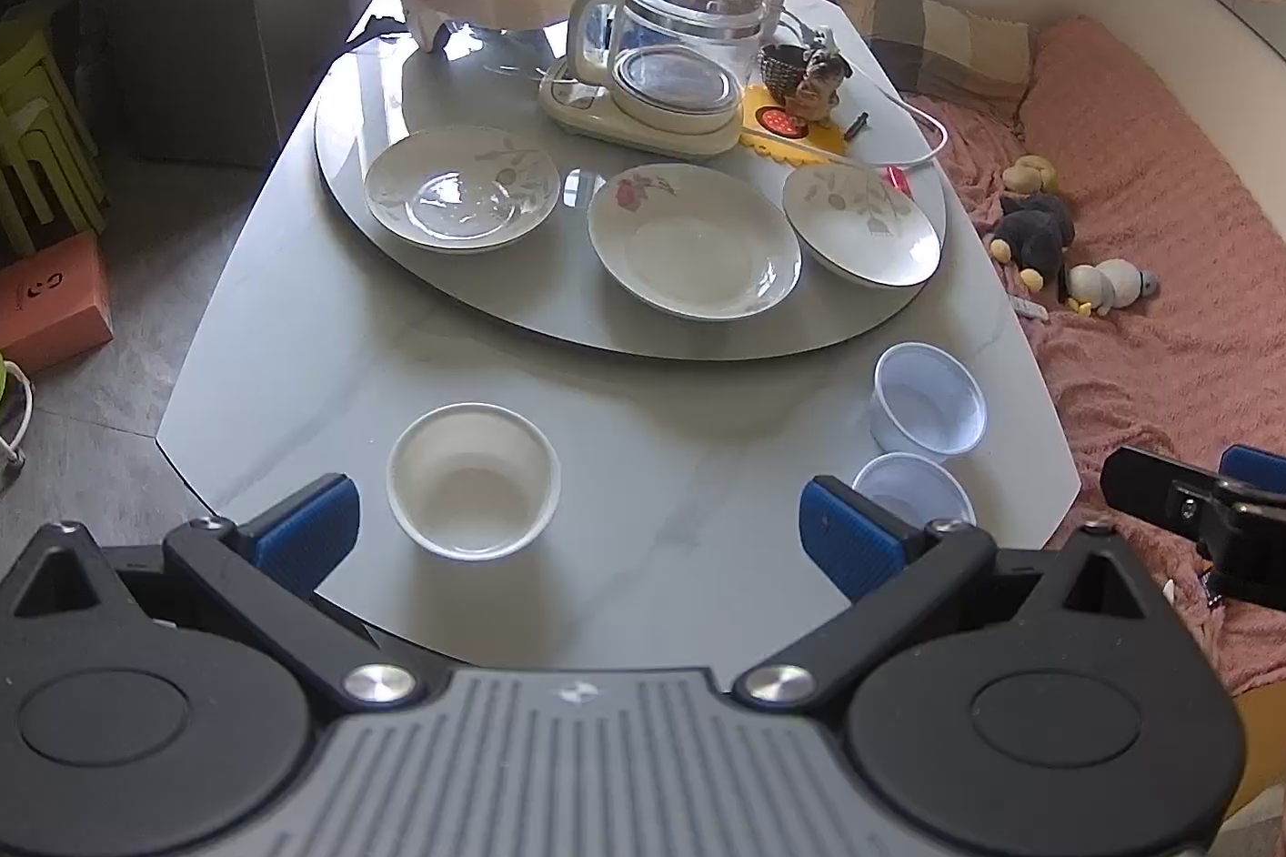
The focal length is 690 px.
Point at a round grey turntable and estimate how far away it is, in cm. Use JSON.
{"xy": [492, 317], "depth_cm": 60.2}
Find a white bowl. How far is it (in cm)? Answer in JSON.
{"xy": [474, 482], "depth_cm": 50.1}
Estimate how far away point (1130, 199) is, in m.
1.34
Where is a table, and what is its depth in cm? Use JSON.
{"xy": [674, 571], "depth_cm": 47.5}
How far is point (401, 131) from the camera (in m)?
0.73
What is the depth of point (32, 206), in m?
1.28
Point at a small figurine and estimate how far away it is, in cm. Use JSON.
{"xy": [810, 75], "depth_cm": 77.8}
